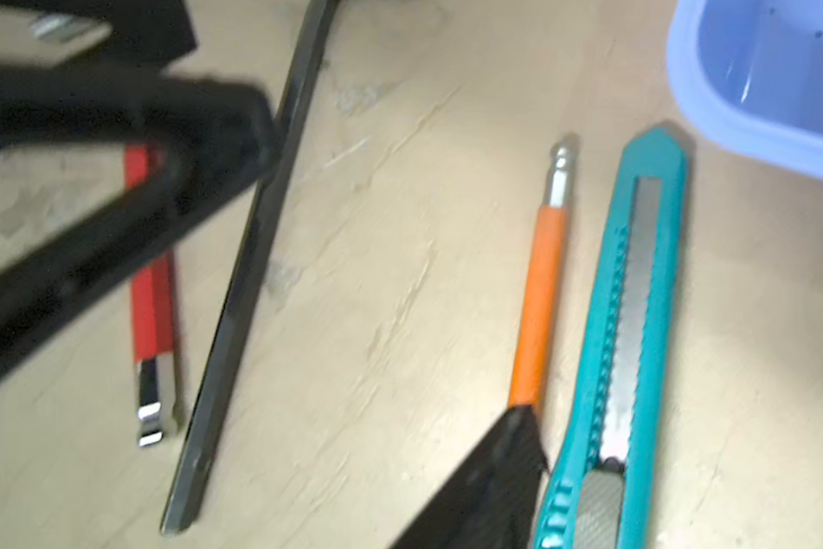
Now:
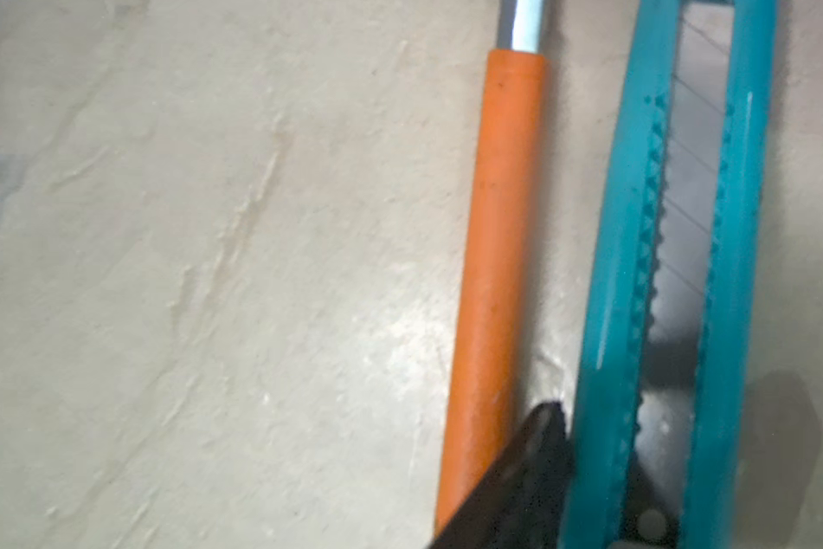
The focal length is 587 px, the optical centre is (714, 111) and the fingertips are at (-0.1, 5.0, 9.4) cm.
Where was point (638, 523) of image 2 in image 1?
[602, 461]
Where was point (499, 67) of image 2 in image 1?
[543, 215]
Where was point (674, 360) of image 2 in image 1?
[626, 372]
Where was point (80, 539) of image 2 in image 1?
[308, 481]
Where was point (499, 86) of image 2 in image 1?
[542, 225]
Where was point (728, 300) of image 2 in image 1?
[653, 340]
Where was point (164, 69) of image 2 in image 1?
[374, 218]
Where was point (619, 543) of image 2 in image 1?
[592, 471]
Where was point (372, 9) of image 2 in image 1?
[481, 184]
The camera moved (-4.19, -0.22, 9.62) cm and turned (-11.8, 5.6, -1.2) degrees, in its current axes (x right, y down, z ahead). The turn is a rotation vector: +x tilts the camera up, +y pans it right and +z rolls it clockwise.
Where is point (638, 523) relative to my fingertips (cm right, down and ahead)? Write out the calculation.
In image 1: (602, 461)
Lens distortion: small
With the camera's turn undone = (602, 461) rotated by (11.8, -5.6, 1.2) degrees = (549, 316)
Parallax in y = 316 − 523 = -207 px
Pixels from centre = 316 − 111 = 205 px
Depth = (focal length × move down − pixels from centre × move ahead) ÷ parallax = (587 × (-0.22) − 205 × 9.62) ÷ (-207) = (-129.14 − 1972.1) ÷ (-207) = -2101.24 ÷ (-207) = 10.2 cm
Right of the camera ≈ -1.3 cm
Down from the camera ≈ 6.7 cm
Offset = (right, down, depth) − fingertips = (-1.3, 6.7, 10.2) − (-0.1, 5.0, 9.4) = (-1.2, 1.7, 0.8) cm
Between the fingers? maybe
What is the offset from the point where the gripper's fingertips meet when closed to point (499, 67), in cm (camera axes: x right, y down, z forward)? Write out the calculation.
In image 1: (543, 215)
Lens distortion: small, but non-square pixels can throw off triangulation
Depth ≈ 10.3 cm
Right of the camera = (x − centre x) × depth ÷ focal length = (499 − 714) × 10.3 ÷ 587 = -3.8 cm
Down from the camera = (y − centre y) × depth ÷ focal length = (67 − 111) × 10.3 ÷ 587 = -0.8 cm
Offset = (right, down, depth) − fingertips = (-3.8, -0.8, 10.3) − (-0.1, 5.0, 9.4) = (-3.7, -5.8, 0.9) cm
Between the fingers? no
